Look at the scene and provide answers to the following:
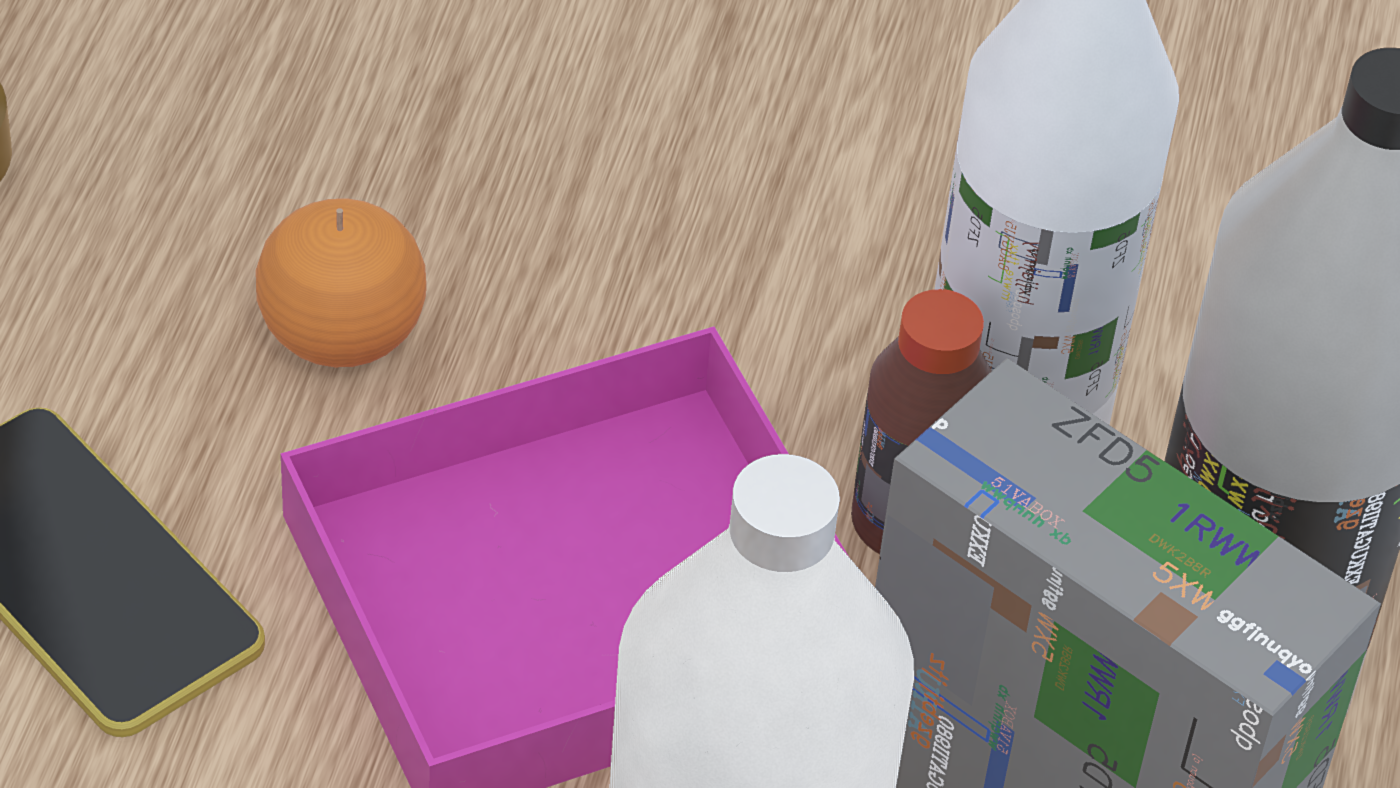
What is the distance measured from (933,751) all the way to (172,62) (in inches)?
19.84

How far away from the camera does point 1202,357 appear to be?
50.57 inches

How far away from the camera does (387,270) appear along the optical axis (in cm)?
146.8

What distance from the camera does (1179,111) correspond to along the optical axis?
162.7 cm

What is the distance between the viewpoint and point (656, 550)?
1.45m

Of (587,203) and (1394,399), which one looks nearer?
(1394,399)

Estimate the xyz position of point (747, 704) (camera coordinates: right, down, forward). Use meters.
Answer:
(0.014, 0.089, 1.094)

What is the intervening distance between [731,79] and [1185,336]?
22.9 cm

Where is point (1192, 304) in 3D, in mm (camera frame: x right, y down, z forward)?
(201, -36, 1554)

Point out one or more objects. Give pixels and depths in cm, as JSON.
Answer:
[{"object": "phone", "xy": [107, 584], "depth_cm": 141.9}]

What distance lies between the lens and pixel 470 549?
144.6 centimetres

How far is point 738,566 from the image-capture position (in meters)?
1.08

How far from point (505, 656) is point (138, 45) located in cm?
35.9

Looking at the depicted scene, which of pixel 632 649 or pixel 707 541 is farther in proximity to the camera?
pixel 707 541

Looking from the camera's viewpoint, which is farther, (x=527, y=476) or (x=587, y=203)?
(x=587, y=203)

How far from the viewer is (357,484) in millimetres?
1456

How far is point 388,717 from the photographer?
4.524 feet

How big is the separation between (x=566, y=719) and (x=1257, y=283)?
298 millimetres
